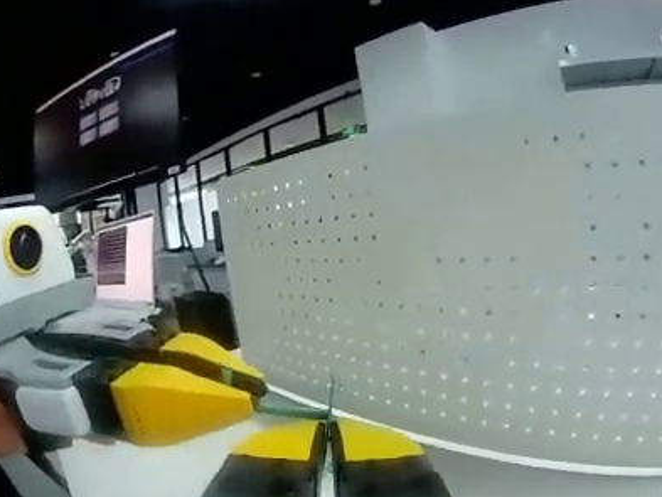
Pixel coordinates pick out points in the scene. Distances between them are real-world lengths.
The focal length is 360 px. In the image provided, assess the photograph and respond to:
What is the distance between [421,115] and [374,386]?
2.67 m

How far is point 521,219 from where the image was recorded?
0.928 feet

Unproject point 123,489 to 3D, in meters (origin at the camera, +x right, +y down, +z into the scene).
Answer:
(-0.250, 0.294, 0.305)

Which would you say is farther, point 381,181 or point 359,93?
point 359,93

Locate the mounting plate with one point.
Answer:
[502, 293]

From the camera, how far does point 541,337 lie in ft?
0.93

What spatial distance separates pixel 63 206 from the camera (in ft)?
2.54

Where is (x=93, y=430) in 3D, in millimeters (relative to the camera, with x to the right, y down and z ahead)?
(-88, 68, 99)

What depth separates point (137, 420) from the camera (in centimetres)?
9.7

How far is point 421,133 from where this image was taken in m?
0.33

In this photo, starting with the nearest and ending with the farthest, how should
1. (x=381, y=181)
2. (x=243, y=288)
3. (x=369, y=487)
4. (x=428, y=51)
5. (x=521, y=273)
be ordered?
(x=369, y=487), (x=521, y=273), (x=381, y=181), (x=243, y=288), (x=428, y=51)

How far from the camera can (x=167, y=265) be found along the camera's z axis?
4412mm

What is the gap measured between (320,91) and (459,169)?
407.4cm

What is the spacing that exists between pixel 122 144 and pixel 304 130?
397.5 cm

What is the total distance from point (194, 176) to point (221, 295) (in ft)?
10.47

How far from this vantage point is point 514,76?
226.8 centimetres

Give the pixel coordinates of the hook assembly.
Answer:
(329, 403)

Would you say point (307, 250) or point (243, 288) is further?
point (243, 288)

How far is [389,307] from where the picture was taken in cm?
39.4
